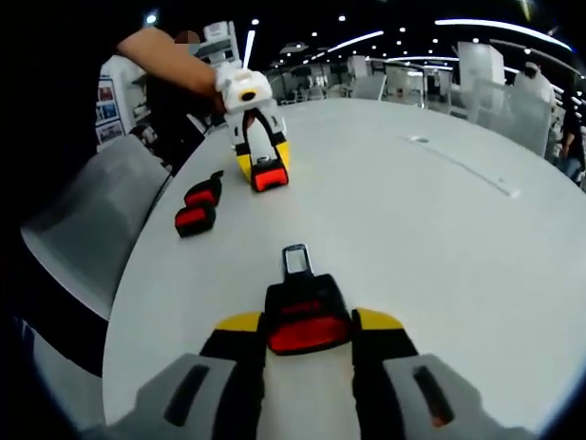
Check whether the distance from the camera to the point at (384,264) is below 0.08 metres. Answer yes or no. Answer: No.
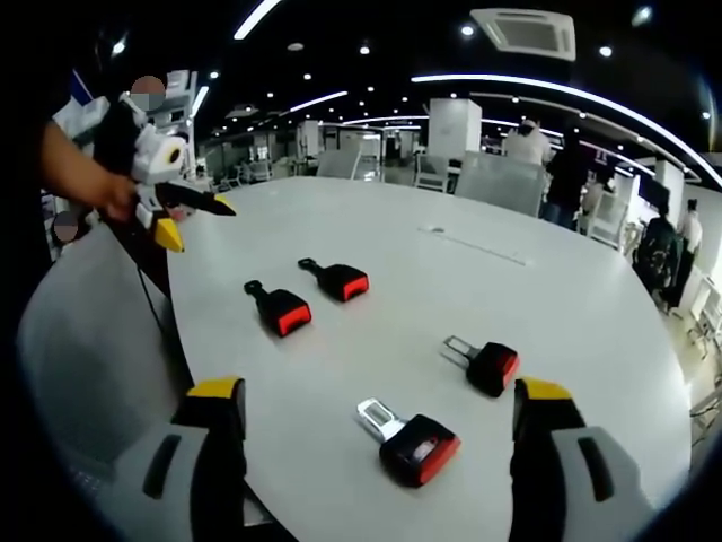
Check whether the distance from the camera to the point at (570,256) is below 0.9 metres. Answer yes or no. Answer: Yes.
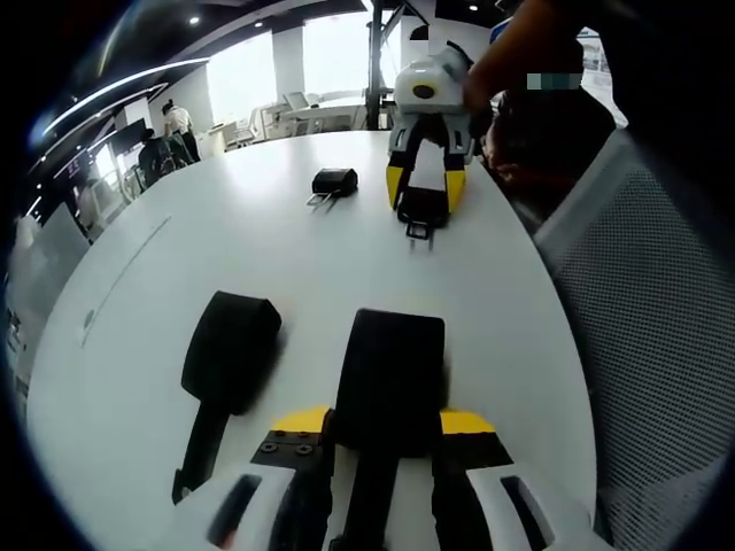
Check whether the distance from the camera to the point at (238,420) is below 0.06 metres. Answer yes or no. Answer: No.
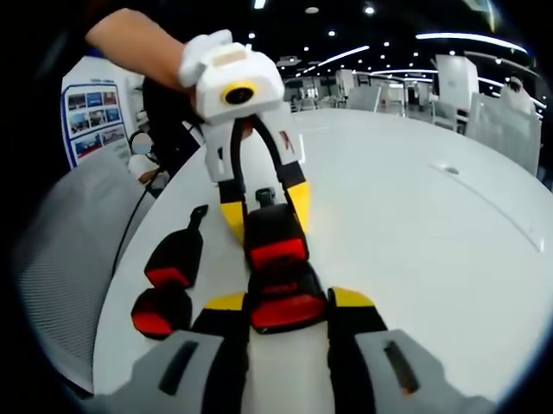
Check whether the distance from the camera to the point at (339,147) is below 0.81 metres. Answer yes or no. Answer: Yes.
